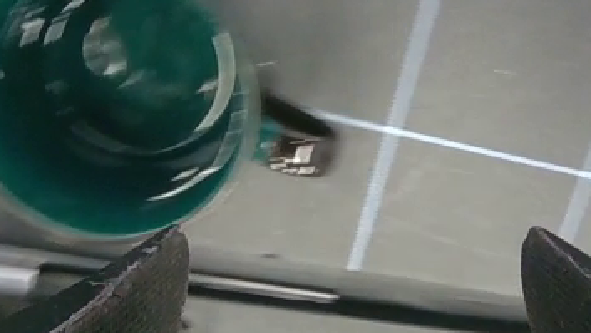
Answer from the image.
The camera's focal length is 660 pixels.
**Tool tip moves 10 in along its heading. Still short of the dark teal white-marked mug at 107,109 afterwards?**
no

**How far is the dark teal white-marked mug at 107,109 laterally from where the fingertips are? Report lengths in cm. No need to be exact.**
10 cm to the left

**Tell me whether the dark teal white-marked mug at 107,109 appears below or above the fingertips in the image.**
above

